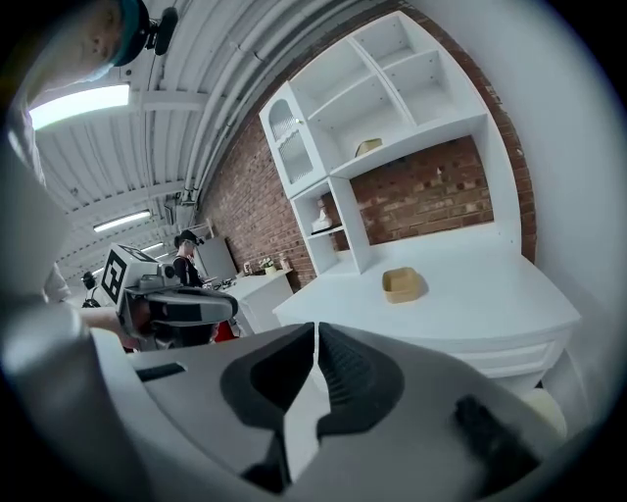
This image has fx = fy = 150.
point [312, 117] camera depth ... 59.3 centimetres
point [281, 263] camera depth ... 149.1 centimetres
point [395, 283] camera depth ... 52.3 centimetres
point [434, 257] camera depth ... 57.7 centimetres
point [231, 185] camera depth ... 186.1 centimetres
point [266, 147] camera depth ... 126.3 centimetres
